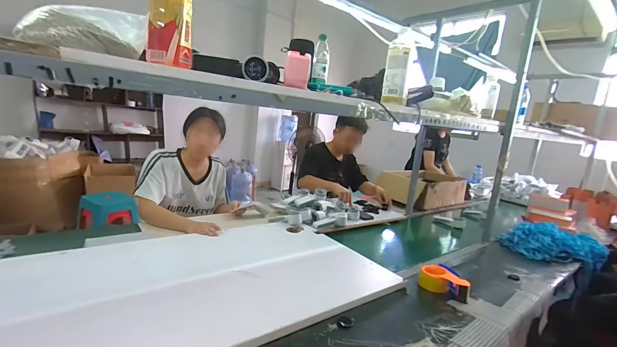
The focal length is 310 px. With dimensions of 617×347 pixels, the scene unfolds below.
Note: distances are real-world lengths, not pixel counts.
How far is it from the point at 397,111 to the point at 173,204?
3.392 feet

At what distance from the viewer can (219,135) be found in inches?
54.76

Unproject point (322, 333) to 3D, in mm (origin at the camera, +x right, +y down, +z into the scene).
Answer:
(33, 372, 720)

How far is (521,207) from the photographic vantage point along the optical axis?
7.531ft

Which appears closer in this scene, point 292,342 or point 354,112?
point 292,342

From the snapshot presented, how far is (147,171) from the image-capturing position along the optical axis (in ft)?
4.312

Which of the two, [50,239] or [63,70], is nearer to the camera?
[63,70]

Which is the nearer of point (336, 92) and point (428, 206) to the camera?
point (336, 92)

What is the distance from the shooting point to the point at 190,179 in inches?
56.16

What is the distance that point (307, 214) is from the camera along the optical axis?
136.9cm

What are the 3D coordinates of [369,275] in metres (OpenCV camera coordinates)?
(0.186, 0.312, 0.949)

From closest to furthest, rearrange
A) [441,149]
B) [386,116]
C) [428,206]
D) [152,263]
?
[386,116] → [152,263] → [428,206] → [441,149]

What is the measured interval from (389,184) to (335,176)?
1.187 ft

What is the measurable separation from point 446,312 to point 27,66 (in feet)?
3.305

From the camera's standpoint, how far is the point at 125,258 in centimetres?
93.1

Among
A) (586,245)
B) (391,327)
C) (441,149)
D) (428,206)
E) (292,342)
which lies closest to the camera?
(292,342)

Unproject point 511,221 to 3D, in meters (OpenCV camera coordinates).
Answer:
(1.561, 0.372, 2.381)

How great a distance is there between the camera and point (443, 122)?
106.6cm

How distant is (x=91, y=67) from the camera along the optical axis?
44.7 cm

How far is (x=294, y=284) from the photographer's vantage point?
84.8cm

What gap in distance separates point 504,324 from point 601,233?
131.3 cm

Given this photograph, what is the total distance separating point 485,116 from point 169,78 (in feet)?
4.006

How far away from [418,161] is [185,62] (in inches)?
56.20
